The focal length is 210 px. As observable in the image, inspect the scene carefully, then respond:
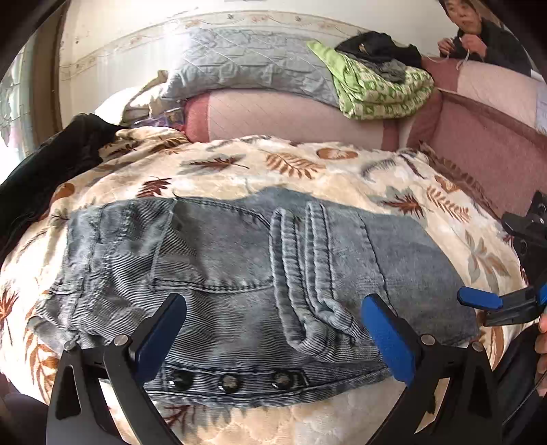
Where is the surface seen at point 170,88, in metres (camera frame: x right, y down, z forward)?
(-0.337, -0.486, 0.505)

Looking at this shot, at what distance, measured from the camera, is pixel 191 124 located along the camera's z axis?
59.8 cm

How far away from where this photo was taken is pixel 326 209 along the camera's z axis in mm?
239

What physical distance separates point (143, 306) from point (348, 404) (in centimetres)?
16.4

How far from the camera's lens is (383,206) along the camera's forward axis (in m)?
0.32

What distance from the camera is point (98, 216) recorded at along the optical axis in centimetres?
16.7

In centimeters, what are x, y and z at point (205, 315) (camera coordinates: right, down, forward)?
(-4.7, 5.6, 13.5)

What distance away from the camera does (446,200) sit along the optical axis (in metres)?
0.38

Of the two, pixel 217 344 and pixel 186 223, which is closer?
pixel 217 344

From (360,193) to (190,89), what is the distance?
628mm

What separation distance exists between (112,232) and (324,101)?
69.4 centimetres

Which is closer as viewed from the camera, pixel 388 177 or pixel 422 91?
pixel 388 177

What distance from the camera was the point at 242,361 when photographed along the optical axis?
0.372 ft

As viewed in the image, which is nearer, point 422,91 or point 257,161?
point 257,161

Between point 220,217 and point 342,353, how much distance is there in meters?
0.17

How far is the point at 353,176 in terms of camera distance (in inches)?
13.90

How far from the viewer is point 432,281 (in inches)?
6.74

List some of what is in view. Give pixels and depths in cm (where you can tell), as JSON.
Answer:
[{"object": "green blanket", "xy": [379, 89], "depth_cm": 46.9}, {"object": "dark garment", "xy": [44, 171]}, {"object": "pink headboard", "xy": [492, 144]}, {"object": "person", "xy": [485, 38]}, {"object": "leaf-patterned blanket", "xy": [239, 168], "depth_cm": 40.3}]
